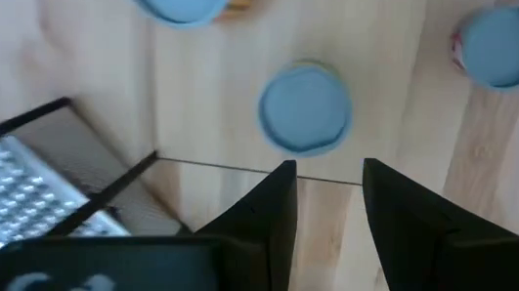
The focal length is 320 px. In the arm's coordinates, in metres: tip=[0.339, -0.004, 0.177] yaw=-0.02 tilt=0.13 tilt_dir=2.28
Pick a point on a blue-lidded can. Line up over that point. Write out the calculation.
Blue-lidded can: at (305, 110)
Where the gripper would land: (329, 104)
Gap right in the image ≈ -0.017 m
Gap up in the image ≈ -0.004 m
Image right, in the arm's axes = (cos(yaw), sin(yaw)) = (cos(-0.02), sin(-0.02)) = (1.000, -0.020)
Image up, in the arm's axes = (-sin(yaw), cos(yaw)) = (0.020, 1.000)
Move = gap right · image right + gap up · image up = -0.017 · (1.000, -0.020) + (-0.004) · (0.020, 1.000) = (-0.017, -0.004) m
Target = tip + move = (0.339, -0.004) + (-0.017, -0.004) = (0.322, -0.008) m
Distance to move = √((-0.017)² + (-0.004)²) = 0.017 m
Already lined up (within 0.02 m)? 0.017 < 0.02, so yes
